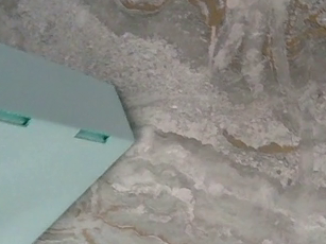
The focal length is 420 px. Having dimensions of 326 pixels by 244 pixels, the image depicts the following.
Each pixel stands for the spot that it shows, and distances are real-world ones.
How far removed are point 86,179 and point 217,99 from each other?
3.36 inches

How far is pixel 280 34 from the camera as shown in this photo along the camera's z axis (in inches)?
7.79

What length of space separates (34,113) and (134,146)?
0.226 feet

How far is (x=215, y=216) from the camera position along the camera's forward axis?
0.206 meters

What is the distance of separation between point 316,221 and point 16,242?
17.0 cm

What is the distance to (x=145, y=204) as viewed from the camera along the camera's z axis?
0.756 ft

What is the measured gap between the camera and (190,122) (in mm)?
221

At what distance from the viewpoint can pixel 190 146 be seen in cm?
21.9

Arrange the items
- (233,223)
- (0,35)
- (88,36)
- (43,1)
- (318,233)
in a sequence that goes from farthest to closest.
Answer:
1. (0,35)
2. (43,1)
3. (88,36)
4. (233,223)
5. (318,233)

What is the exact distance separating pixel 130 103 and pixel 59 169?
0.054 meters

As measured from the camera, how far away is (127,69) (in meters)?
0.249

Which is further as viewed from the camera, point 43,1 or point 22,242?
point 43,1

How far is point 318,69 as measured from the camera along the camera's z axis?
185mm

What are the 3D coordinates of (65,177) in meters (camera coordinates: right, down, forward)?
(-0.049, 0.029, 0.227)

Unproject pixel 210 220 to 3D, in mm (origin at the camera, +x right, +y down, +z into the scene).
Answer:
(24, 49, 207)

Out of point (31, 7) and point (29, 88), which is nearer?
point (29, 88)

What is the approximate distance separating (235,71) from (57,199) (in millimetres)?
119

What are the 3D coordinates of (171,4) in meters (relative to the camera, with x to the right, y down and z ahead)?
(0.005, -0.067, 0.238)

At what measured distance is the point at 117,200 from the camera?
0.241 m

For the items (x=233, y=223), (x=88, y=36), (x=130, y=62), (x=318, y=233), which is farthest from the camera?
(x=88, y=36)

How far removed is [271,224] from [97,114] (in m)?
0.101

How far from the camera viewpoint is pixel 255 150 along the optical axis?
0.651 ft

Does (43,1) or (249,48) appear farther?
(43,1)
